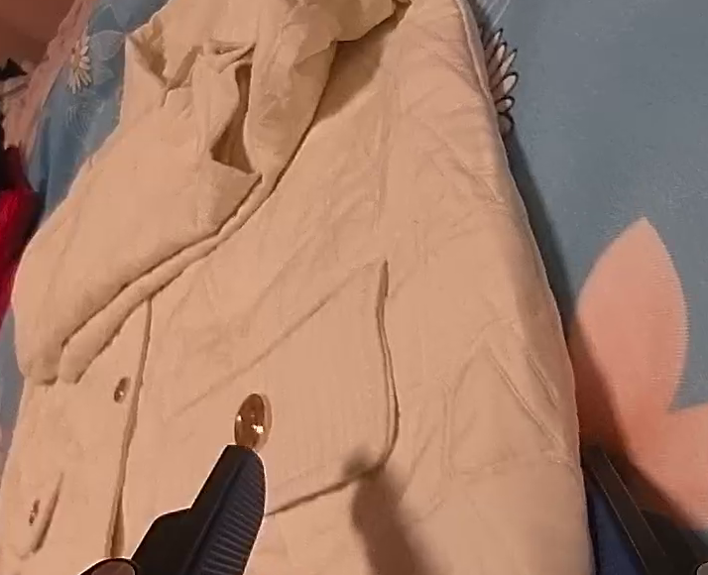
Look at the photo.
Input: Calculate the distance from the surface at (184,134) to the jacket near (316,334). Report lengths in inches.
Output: 7.2 inches
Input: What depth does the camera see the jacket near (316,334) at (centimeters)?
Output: 16.7 centimeters
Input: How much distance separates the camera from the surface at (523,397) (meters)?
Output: 0.102 meters
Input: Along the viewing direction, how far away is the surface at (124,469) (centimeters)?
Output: 25.3 centimeters
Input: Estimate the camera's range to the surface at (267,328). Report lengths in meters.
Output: 0.193 meters
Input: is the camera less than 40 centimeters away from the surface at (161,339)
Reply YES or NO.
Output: YES
